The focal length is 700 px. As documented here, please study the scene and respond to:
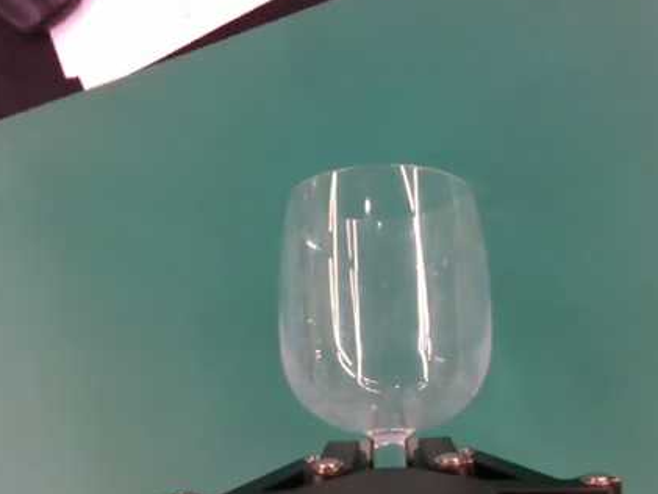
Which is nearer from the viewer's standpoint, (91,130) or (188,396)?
(188,396)

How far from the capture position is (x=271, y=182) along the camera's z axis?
438 mm

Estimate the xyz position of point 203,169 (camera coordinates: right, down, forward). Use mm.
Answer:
(-77, -48, 448)

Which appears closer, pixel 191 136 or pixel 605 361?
pixel 605 361

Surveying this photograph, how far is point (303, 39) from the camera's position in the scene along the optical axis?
466mm

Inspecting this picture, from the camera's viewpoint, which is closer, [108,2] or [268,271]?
[268,271]

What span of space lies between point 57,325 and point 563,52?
0.347m

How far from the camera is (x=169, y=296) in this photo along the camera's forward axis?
0.425 m

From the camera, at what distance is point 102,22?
1.614ft

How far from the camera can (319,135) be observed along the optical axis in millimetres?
443

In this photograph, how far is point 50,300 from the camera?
437 mm

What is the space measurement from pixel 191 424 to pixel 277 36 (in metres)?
0.249

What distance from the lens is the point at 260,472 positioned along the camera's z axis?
38.3 cm

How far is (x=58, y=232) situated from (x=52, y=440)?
124 millimetres

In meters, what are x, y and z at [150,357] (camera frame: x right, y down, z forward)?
(-0.101, 0.063, 0.415)

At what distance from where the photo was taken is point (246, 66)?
0.467 meters

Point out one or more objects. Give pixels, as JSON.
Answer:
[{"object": "cup", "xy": [383, 302]}]

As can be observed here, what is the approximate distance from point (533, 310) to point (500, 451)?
0.079 metres
